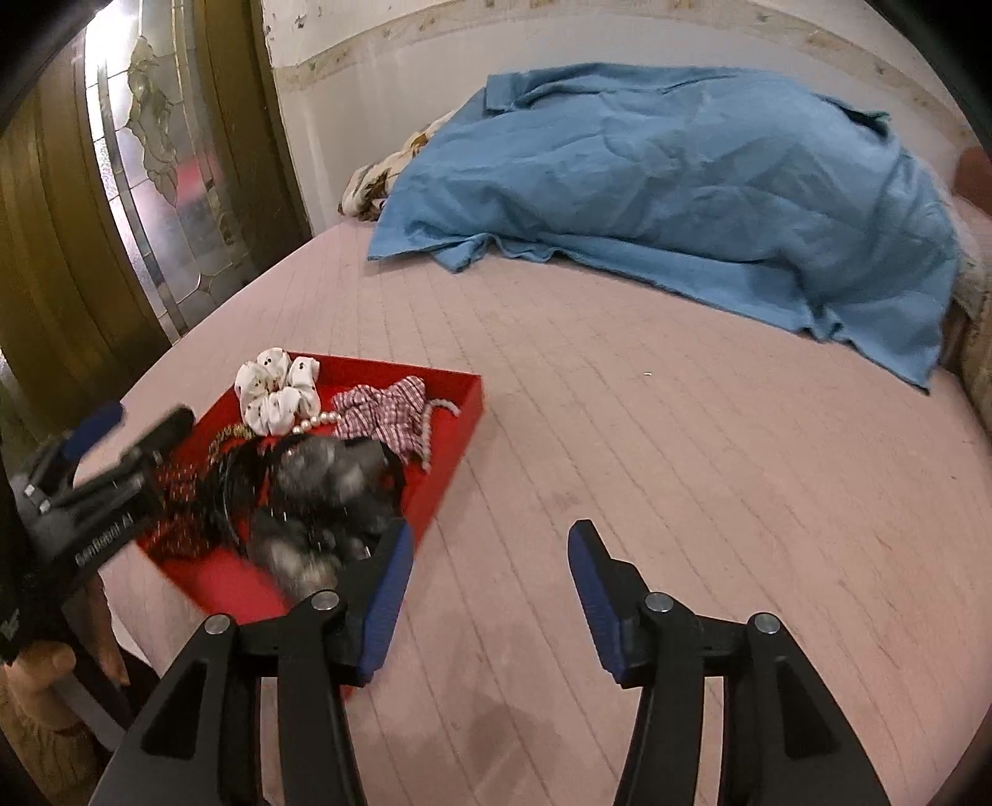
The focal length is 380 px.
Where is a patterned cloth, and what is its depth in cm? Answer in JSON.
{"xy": [387, 415], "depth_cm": 26.0}
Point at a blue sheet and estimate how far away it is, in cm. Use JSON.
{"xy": [742, 191], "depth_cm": 33.8}
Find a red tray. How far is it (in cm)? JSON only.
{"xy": [222, 583], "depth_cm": 20.2}
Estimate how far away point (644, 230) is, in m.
0.44
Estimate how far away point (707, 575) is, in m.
0.19
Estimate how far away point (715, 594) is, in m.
0.18
